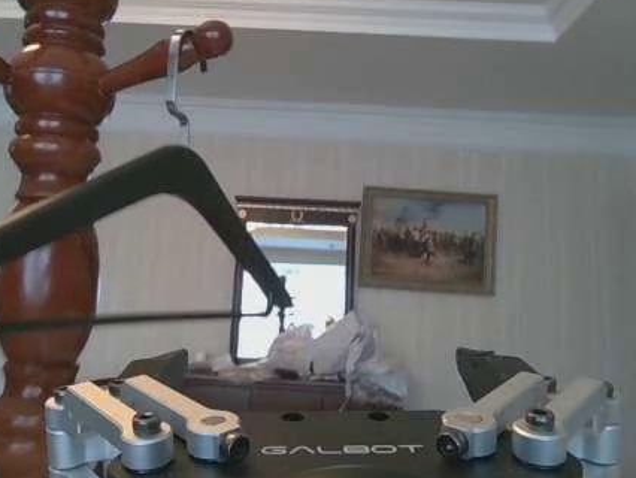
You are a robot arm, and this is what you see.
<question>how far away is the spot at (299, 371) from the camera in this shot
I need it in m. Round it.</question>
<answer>3.11</answer>
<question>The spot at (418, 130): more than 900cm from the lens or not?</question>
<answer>No</answer>
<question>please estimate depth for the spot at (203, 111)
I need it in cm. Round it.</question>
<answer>367</answer>
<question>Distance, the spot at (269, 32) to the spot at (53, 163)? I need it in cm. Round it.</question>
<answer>245</answer>
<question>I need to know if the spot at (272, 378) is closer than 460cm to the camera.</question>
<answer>Yes</answer>
